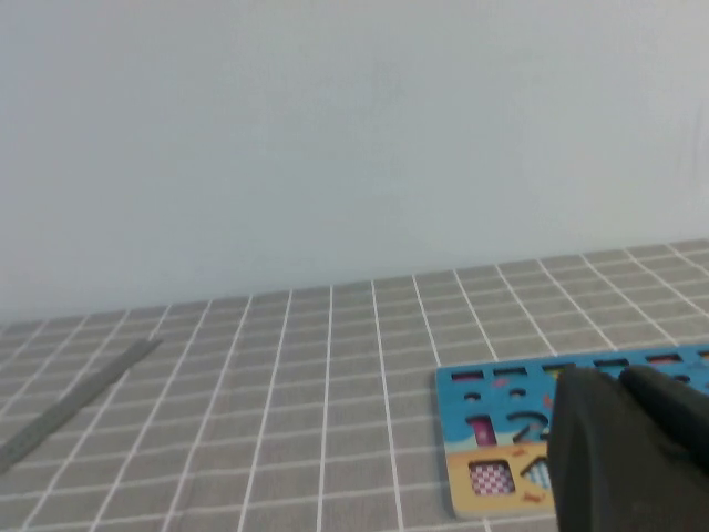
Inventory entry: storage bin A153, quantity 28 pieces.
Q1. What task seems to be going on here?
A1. The gripper seems to be working at a puzzle board with cut-out shapes, perhaps to place or pick up a piece.

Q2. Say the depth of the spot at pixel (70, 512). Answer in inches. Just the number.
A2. 17.8

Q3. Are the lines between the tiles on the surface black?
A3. No, the lines between the tiles are pale, close to white.

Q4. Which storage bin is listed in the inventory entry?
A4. The storage bin listed is A153.

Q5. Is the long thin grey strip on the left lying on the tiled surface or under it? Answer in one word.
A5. On

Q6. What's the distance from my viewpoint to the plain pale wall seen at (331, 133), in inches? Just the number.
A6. 28.6

